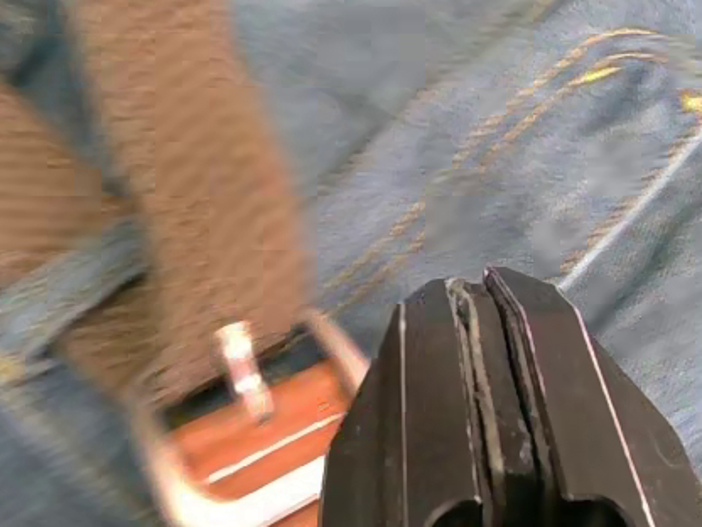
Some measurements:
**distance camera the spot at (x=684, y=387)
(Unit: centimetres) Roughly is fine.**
Approx. 14 centimetres

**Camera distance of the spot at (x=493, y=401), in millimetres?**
Approx. 65 millimetres

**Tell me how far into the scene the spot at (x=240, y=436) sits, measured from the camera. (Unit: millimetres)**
Approx. 110 millimetres

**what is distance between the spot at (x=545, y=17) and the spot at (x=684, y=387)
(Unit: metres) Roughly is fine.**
Approx. 0.13 metres

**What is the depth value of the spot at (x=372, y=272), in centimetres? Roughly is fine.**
Approx. 16 centimetres

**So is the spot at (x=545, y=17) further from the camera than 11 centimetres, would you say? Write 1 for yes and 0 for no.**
1

